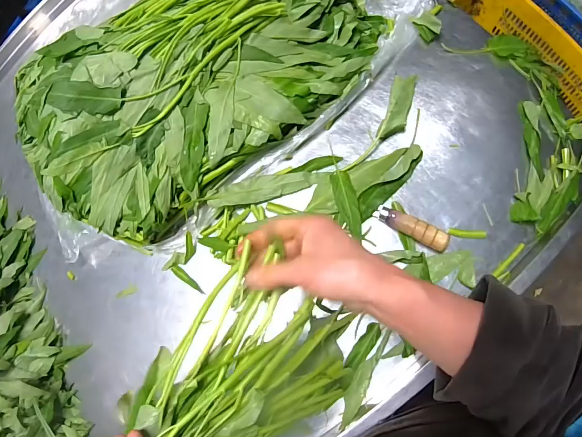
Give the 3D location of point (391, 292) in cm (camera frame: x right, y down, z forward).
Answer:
(7.6, 5.4, 27.9)

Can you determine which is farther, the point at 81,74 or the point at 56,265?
the point at 56,265

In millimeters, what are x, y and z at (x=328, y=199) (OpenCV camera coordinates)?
(49, -25, 509)

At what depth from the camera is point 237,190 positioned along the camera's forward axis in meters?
0.51

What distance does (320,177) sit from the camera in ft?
1.70

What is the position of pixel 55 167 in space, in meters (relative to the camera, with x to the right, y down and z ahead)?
(-0.299, -0.077, 0.427)

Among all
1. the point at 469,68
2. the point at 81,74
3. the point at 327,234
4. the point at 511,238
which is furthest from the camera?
the point at 469,68

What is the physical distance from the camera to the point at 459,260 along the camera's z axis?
476mm

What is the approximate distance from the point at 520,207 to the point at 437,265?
15.0cm

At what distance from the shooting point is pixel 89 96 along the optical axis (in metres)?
0.43

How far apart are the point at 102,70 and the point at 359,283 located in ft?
1.39

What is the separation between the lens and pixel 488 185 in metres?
0.49

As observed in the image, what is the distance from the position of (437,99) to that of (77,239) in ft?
1.88

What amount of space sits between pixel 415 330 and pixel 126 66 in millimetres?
459

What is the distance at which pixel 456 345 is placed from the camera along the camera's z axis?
0.28 m

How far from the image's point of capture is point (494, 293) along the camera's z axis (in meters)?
0.27

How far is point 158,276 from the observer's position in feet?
1.72

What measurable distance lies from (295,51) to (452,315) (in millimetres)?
422

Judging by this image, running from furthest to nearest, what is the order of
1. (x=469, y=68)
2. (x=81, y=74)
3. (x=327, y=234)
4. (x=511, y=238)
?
(x=469, y=68) > (x=511, y=238) > (x=81, y=74) > (x=327, y=234)

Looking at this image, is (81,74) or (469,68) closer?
(81,74)

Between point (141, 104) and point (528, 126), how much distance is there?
0.54 metres

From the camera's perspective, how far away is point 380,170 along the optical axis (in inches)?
20.07
